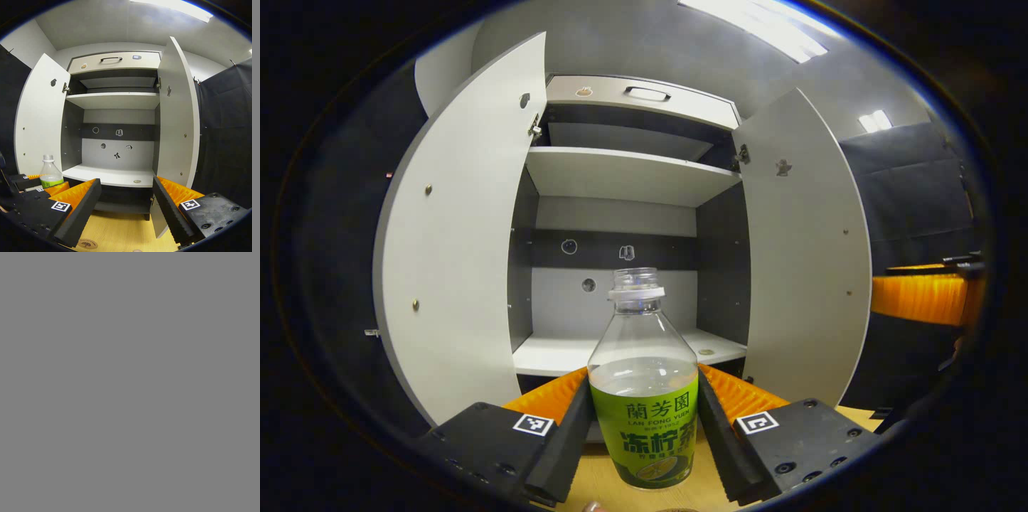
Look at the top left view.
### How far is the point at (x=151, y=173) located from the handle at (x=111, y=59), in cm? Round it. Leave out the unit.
74

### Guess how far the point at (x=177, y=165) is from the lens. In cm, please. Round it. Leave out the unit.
24

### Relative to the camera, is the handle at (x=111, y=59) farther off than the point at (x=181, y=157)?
yes

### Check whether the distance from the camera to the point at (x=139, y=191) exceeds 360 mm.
yes

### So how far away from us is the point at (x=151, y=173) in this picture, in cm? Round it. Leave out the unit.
56

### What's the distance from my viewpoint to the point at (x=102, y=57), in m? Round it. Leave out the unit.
0.49

